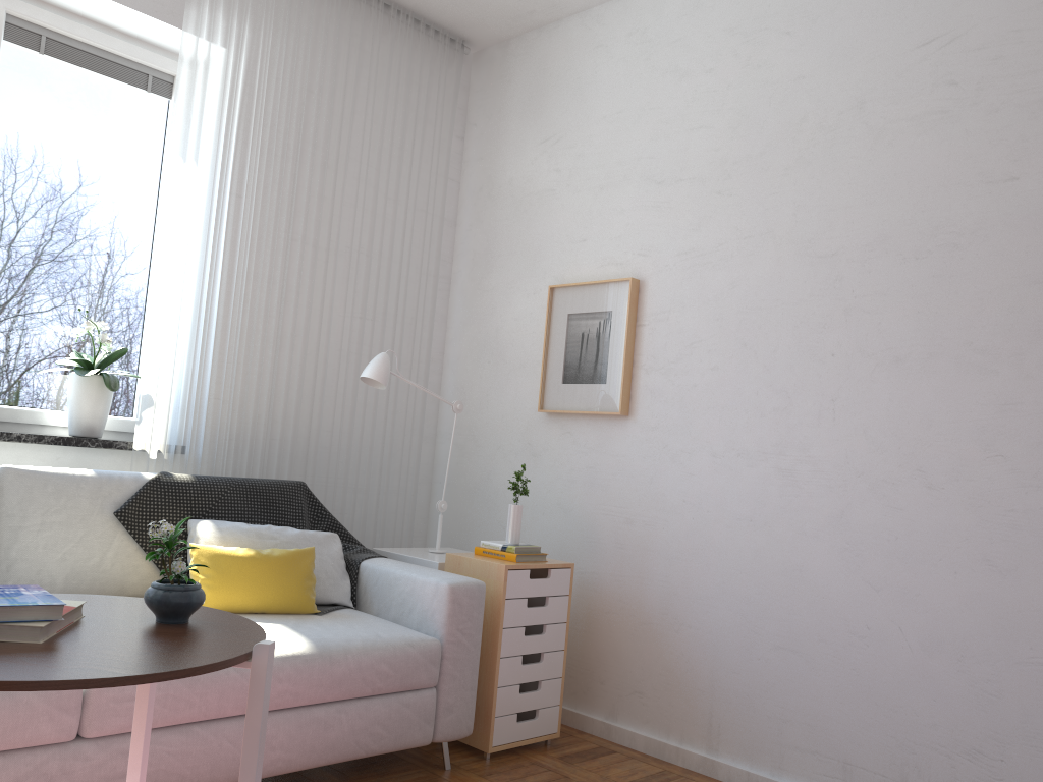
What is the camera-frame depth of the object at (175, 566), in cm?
148.6
